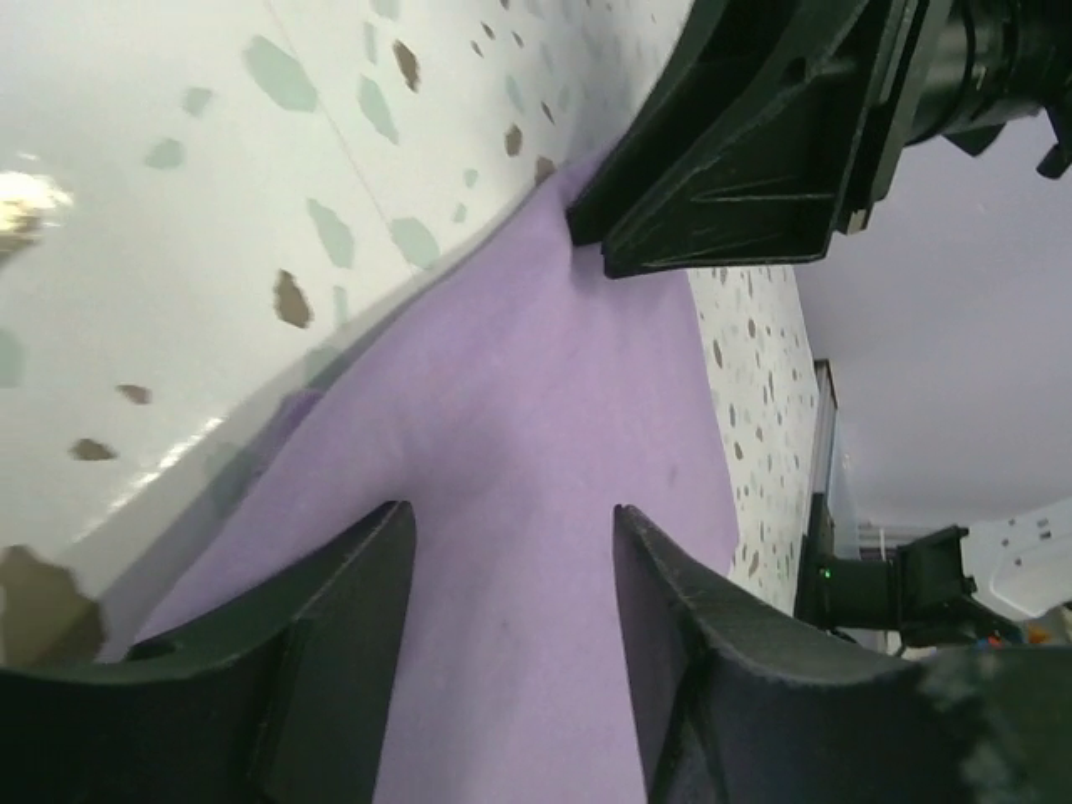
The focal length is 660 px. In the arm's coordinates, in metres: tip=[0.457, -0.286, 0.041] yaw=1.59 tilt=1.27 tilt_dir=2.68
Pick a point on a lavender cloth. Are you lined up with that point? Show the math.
Lavender cloth: pixel (533, 397)
Going straight down, the gripper lands at: (436, 514)
Gap right in the picture: about 0.043 m
Gap up in the picture: about 0.035 m
Picture right, in the arm's axes = (cos(yaw), sin(yaw)) = (cos(1.59), sin(1.59)) = (-0.019, 1.000)
Picture up, in the arm's axes = (-sin(yaw), cos(yaw)) = (-1.000, -0.019)
Move = gap right * picture right + gap up * picture up = 0.043 * (-0.019, 1.000) + 0.035 * (-1.000, -0.019) = (-0.036, 0.042) m
Target = tip + move = (0.457, -0.286) + (-0.036, 0.042) = (0.421, -0.244) m
Length of the move = sqrt((-0.036)^2 + 0.042^2) = 0.055 m
Lined up (within 0.02 m)? 0.055 >= 0.02, so no
